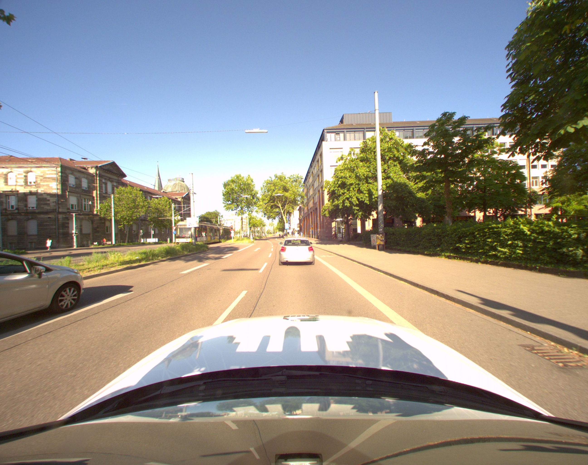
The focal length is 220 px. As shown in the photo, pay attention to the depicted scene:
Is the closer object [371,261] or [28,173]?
[371,261]

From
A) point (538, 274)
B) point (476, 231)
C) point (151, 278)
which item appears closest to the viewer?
point (538, 274)

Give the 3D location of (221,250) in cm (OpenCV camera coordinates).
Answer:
(-759, 188, 2171)

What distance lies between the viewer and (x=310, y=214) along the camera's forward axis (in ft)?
209

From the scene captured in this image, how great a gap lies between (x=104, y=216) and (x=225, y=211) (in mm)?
23271

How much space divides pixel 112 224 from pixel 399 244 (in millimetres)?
61707

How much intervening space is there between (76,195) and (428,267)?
60886 millimetres

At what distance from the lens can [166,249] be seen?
18.4m

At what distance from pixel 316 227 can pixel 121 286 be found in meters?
48.5

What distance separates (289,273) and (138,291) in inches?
187

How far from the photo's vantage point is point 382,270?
856 centimetres

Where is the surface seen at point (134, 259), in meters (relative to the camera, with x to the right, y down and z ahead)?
(-9.50, 1.62, 12.77)

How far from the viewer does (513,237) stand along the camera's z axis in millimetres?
7742

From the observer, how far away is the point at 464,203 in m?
22.8

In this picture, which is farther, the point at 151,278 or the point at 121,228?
the point at 121,228

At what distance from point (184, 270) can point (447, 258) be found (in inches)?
470

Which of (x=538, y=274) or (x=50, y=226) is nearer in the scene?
(x=538, y=274)

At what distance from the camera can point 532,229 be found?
7144mm

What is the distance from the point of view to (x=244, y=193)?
41963 mm

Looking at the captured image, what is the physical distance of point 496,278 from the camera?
6217 mm

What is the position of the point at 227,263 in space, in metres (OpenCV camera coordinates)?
(-3.77, 1.71, 11.73)

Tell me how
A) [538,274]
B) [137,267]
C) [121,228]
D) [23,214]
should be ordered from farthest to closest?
[121,228], [23,214], [137,267], [538,274]

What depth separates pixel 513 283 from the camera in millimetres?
5564
